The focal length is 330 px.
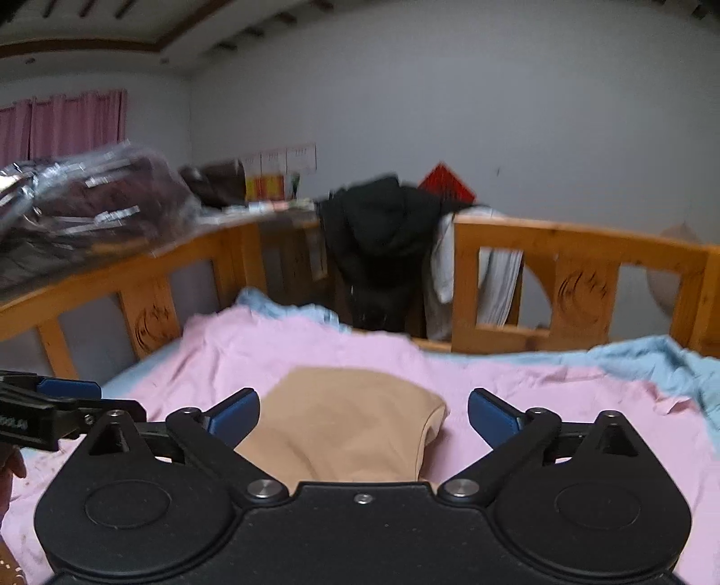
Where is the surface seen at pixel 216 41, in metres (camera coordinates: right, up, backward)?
(-1.426, 2.555, -2.208)

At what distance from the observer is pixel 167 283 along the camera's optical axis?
63.1cm

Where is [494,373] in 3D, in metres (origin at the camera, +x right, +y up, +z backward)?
(0.209, -0.106, -0.510)

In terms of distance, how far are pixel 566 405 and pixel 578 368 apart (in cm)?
9.3

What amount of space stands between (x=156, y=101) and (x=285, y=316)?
340.1 cm

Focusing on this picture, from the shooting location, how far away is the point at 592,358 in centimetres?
47.6

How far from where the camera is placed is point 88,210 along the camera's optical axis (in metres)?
0.395

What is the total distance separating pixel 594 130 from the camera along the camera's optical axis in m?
1.524

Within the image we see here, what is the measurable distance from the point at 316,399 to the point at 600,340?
0.505 meters

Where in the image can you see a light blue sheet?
[630,360]

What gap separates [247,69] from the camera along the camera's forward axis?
94.80 inches

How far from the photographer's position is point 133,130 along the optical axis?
236.8 centimetres

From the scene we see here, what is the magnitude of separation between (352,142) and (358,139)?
0.056 m

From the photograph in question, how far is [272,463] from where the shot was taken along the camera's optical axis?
0.285 meters

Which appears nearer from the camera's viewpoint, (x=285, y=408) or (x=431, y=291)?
(x=285, y=408)

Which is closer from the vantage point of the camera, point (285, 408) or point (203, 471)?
point (203, 471)

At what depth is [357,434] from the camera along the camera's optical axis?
31.7 cm

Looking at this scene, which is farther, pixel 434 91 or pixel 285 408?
pixel 434 91
